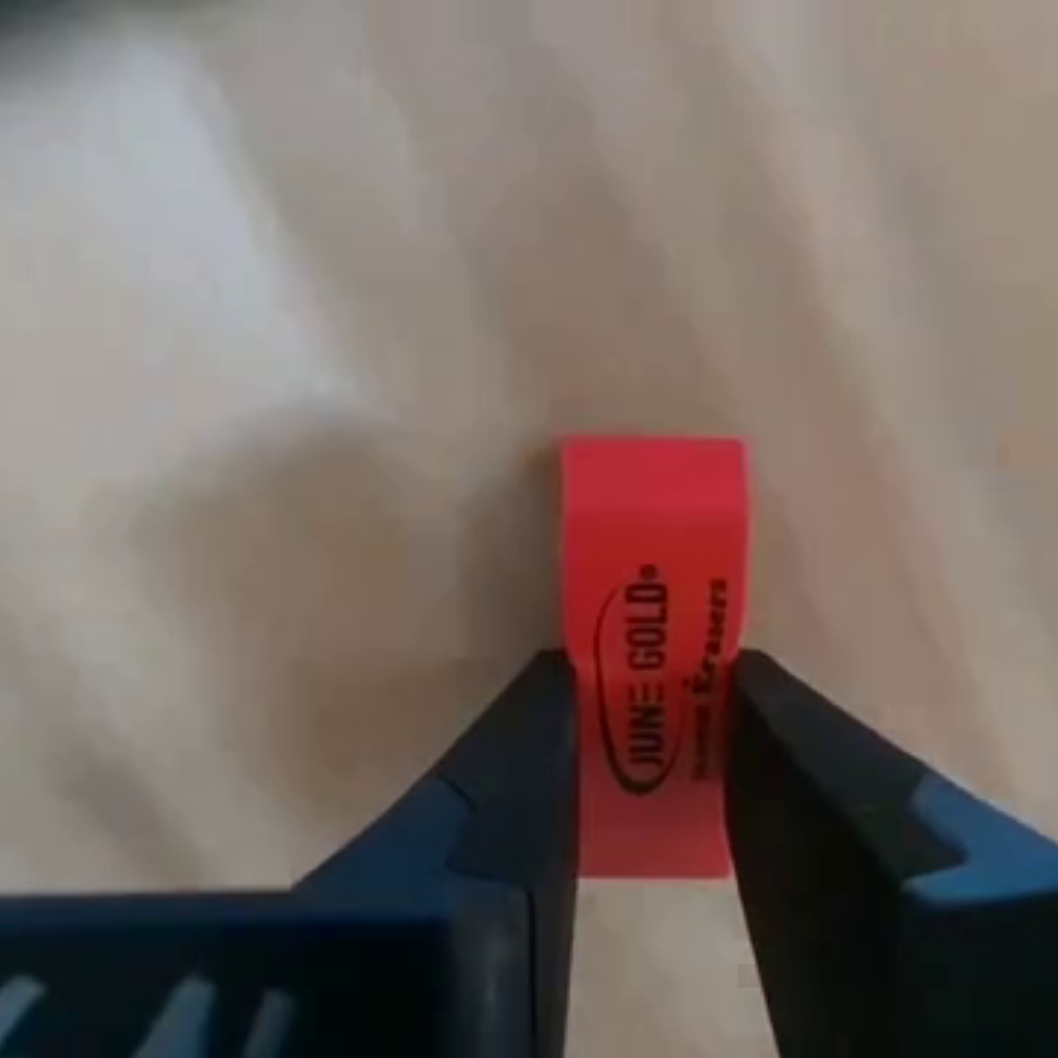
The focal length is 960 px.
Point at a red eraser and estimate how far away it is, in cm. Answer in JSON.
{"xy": [656, 589], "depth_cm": 9.7}
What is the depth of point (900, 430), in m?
0.11
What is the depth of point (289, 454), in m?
0.11
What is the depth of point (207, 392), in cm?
11.0
